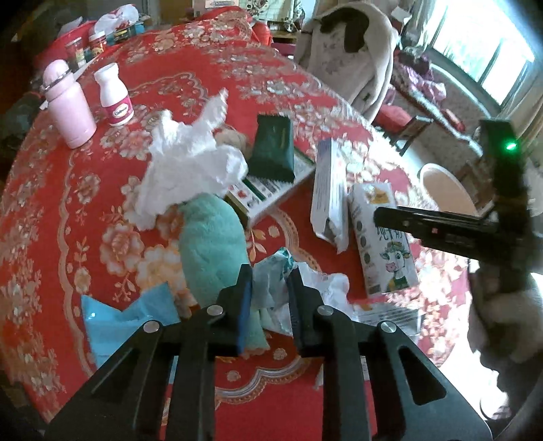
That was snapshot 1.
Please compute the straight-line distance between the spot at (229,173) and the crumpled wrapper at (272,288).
9.0 centimetres.
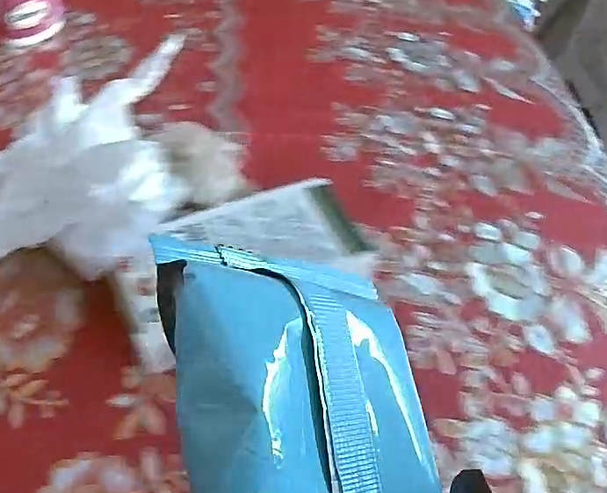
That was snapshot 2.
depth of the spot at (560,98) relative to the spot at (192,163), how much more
17.0 centimetres.
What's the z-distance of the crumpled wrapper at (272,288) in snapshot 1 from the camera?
11.6 centimetres.
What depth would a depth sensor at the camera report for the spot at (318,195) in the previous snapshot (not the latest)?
19.5 centimetres.
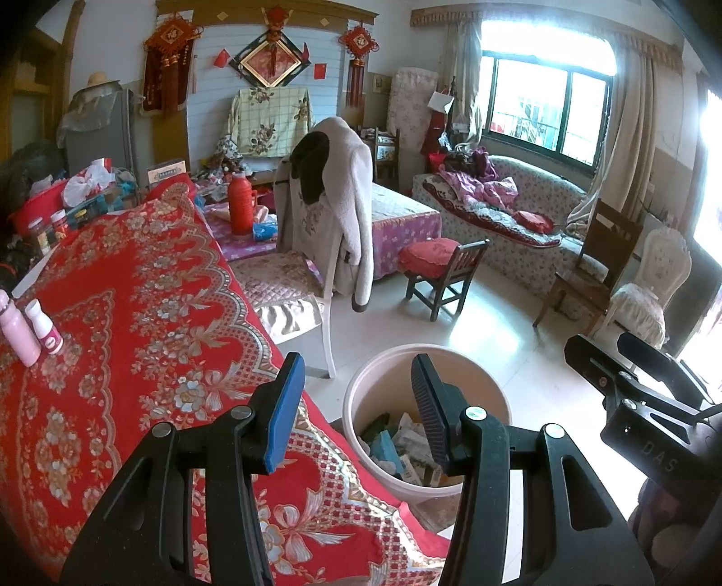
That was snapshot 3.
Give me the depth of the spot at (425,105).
271.6 centimetres.
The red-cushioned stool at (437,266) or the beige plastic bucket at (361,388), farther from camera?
The red-cushioned stool.
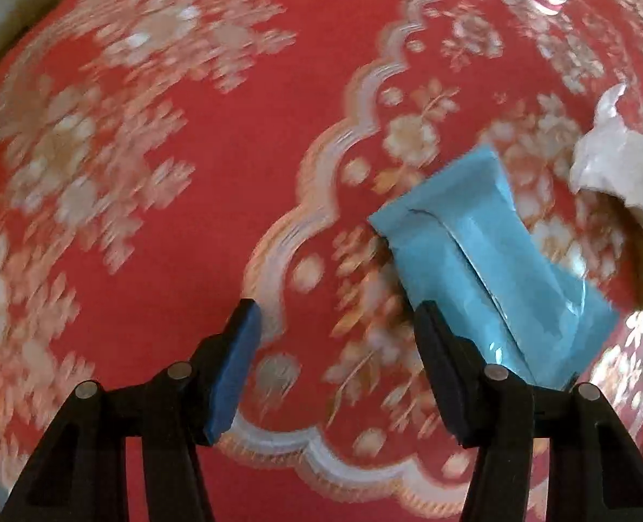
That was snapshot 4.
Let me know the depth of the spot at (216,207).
13.9 centimetres.
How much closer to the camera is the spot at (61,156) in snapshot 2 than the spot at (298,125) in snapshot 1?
8.8 centimetres.
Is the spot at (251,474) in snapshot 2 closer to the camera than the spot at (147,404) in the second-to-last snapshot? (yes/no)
Yes.
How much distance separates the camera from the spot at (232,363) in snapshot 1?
14.8 centimetres.
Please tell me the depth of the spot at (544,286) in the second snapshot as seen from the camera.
26.8 centimetres.
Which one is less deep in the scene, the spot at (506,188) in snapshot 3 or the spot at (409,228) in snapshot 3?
The spot at (409,228) in snapshot 3.
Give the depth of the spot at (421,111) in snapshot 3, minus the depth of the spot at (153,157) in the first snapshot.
259.3 centimetres.
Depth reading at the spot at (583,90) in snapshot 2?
94.1 centimetres.
